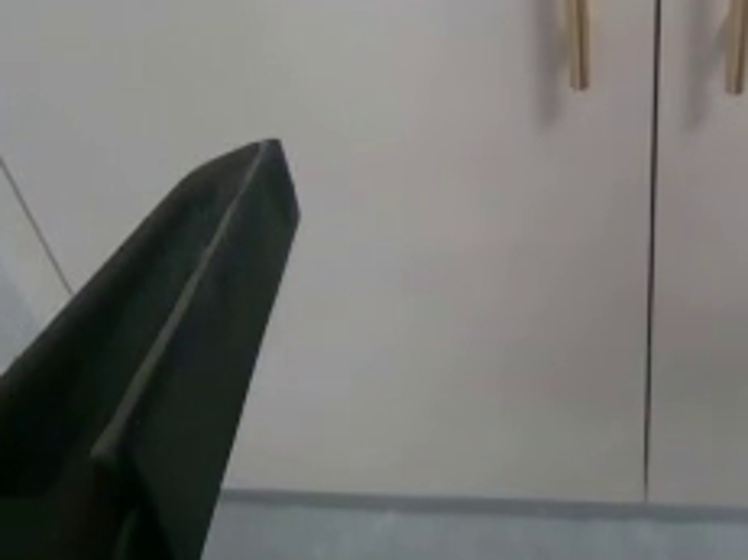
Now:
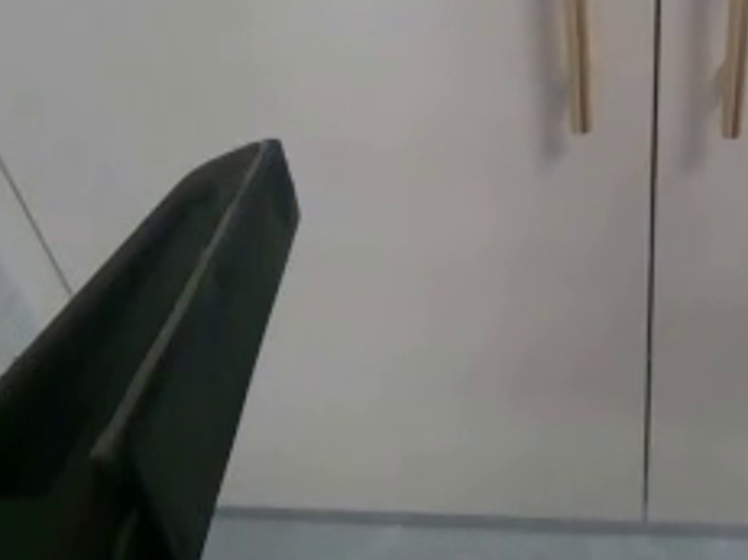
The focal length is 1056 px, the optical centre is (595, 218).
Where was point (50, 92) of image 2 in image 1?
[31, 50]
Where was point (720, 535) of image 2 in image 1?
[721, 522]
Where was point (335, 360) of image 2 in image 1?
[326, 336]
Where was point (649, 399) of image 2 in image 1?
[649, 377]
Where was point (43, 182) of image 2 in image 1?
[25, 147]
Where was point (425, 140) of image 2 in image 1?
[419, 101]
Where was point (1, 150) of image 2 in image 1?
out of view
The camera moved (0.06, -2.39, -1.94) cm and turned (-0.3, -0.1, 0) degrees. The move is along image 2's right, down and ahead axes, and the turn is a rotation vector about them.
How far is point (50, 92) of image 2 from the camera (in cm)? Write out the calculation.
Same point in image 1: (31, 50)
Lens distortion: small
With the camera's turn undone = (31, 50) rotated by (0.3, 0.1, 0) degrees = (33, 44)
Disparity in y = 44 - 92 = -48 px
Pixels from centre = 44 - 218 = -174 px
Depth = (focal length * move down - pixels from centre * move ahead) / disparity = (1056 * (-2.39) - (-174) * (-1.94)) / (-48) = (-2523.84 - 337.56) / (-48) = -2861.4 / (-48) = 59.6 cm
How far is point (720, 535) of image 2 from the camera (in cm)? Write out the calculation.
Same point in image 1: (721, 522)
Lens distortion: small
With the camera's turn undone = (721, 522) rotated by (0.3, 0.1, 0) degrees = (723, 516)
Disparity in y = 516 - 535 = -19 px
Pixels from centre = 516 - 218 = 298 px
Depth = (focal length * move down - pixels from centre * move ahead) / disparity = (1056 * (-2.39) - 298 * (-1.94)) / (-19) = (-2523.84 - (-578.12)) / (-19) = -1945.72 / (-19) = 102.4 cm
